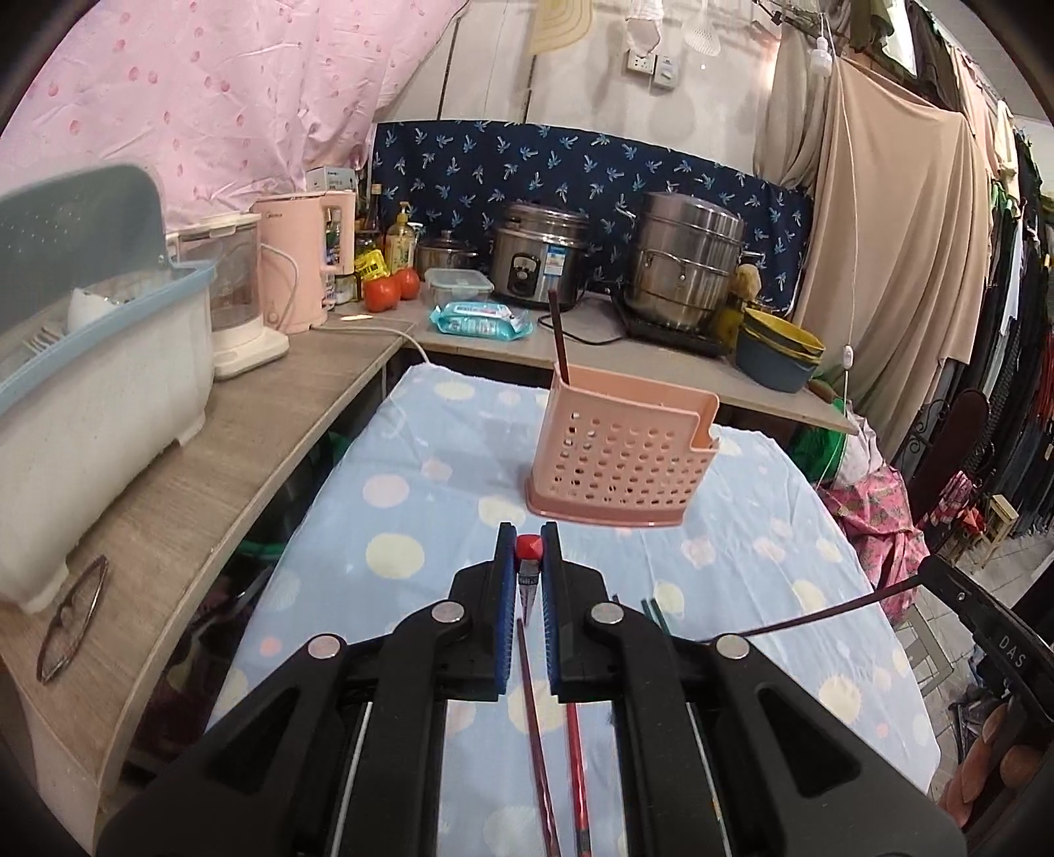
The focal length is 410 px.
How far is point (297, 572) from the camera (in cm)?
29.5
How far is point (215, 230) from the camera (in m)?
0.37
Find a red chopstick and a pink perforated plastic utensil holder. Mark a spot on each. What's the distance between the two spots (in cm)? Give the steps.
Red chopstick: pixel (525, 668), depth ≈ 27.0 cm
Pink perforated plastic utensil holder: pixel (624, 453), depth ≈ 38.3 cm
Gap across the image ≈ 18.4 cm
Depth gap = 38.3 - 27.0 = 11.3 cm
Total distance = √(gap across the image² + depth gap²) = √(18.4² + 11.3²) = 21.6 cm
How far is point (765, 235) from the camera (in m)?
1.03
